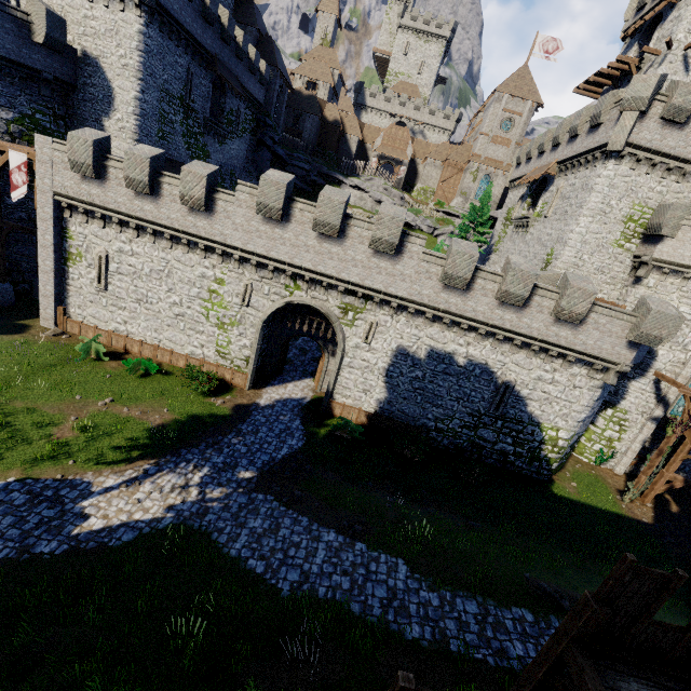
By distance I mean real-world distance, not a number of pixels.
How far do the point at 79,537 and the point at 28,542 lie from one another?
1.25m

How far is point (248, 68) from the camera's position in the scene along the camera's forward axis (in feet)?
111

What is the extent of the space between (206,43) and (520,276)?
29.7 meters

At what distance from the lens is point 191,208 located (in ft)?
59.8

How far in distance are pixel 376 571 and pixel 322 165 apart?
51.7 meters

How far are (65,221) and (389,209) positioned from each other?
18392 mm

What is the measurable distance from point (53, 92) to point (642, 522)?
147 ft

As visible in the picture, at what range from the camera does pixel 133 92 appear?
22.7m

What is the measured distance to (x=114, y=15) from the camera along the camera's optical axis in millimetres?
21469

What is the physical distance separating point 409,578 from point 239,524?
630cm

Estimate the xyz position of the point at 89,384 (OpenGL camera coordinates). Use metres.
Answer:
(-13.30, -2.04, -17.92)

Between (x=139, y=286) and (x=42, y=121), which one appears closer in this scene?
(x=139, y=286)

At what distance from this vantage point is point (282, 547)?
12031 mm

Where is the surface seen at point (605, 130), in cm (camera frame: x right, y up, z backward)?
(1731, 1436, -2303)

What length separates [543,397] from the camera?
19.9 meters

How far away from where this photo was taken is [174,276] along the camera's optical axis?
20.1m

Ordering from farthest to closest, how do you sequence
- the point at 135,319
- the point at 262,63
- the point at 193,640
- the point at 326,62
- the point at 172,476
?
the point at 326,62 → the point at 262,63 → the point at 135,319 → the point at 172,476 → the point at 193,640

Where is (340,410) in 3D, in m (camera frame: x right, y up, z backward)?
(-0.30, -4.05, -21.42)

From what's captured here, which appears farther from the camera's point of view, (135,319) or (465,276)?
(135,319)

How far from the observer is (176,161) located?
1110 inches

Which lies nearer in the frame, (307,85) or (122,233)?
(122,233)

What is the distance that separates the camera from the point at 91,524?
11.5 meters

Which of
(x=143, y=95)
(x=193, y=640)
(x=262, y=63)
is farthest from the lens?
(x=262, y=63)
